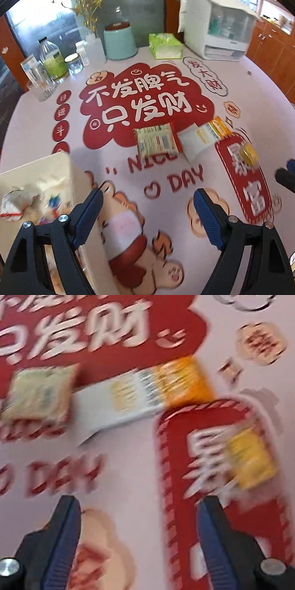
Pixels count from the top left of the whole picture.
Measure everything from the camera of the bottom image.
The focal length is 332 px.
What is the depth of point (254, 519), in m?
0.227
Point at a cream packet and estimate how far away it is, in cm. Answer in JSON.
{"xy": [40, 397], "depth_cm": 30.6}
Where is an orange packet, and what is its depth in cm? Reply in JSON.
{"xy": [148, 391], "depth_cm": 28.1}
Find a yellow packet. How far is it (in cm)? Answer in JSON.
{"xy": [251, 456], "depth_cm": 23.2}
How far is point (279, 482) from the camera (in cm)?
23.8
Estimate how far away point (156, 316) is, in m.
0.354
